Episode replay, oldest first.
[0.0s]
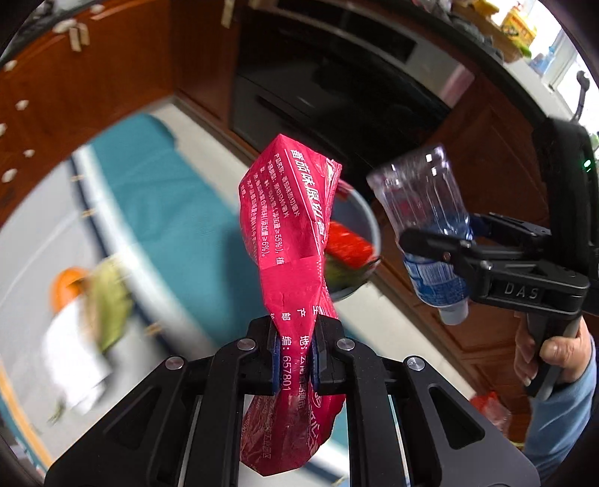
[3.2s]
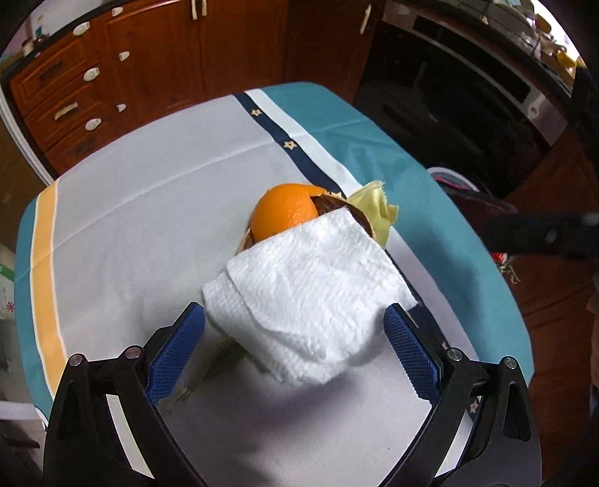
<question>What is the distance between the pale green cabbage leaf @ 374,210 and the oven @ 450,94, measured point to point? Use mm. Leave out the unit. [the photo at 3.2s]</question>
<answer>558</answer>
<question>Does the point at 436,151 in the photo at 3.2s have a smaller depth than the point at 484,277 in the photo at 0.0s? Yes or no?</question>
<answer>No</answer>
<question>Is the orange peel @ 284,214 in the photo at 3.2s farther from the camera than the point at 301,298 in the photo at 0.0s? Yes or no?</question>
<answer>Yes</answer>
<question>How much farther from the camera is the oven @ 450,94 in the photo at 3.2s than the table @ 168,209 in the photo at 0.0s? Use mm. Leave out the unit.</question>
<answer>161</answer>
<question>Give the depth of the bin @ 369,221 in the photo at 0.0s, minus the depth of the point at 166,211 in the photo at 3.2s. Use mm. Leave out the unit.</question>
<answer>180</answer>
